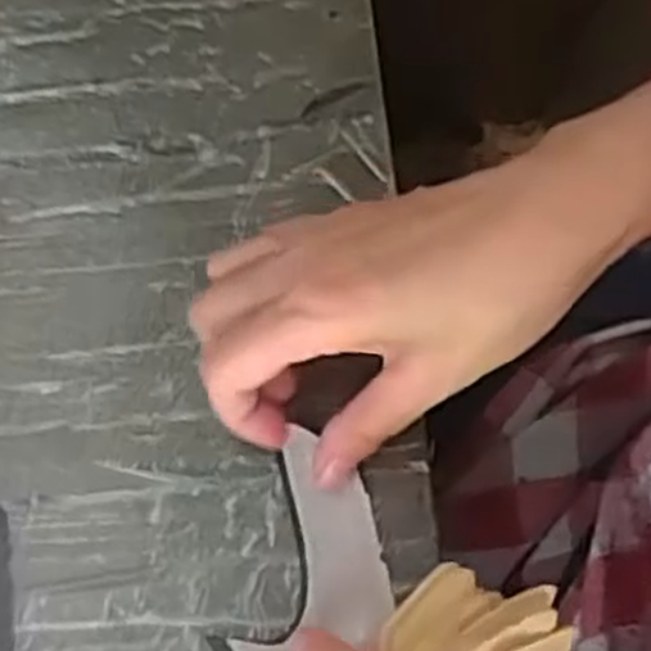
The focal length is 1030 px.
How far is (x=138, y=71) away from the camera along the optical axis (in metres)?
0.426

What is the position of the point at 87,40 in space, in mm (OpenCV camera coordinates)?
(-99, -117, 432)

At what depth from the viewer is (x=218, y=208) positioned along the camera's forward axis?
0.410m

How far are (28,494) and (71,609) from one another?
4.6 cm

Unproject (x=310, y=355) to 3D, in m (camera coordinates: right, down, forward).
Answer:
(-0.005, 0.010, 0.329)

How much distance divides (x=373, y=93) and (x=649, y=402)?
0.167 meters

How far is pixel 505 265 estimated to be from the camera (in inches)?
12.65

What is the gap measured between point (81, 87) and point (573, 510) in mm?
269

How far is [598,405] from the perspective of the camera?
1.423 feet

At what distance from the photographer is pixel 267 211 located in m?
0.411

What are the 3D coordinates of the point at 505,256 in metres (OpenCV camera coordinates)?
(0.053, -0.020, 0.321)

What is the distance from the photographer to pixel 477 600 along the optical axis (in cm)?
32.1

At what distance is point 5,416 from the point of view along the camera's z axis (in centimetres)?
37.7

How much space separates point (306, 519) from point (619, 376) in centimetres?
16.1

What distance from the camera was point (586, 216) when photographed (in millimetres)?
322

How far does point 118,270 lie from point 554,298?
167mm

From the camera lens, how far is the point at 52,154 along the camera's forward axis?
0.412m

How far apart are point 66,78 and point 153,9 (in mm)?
47
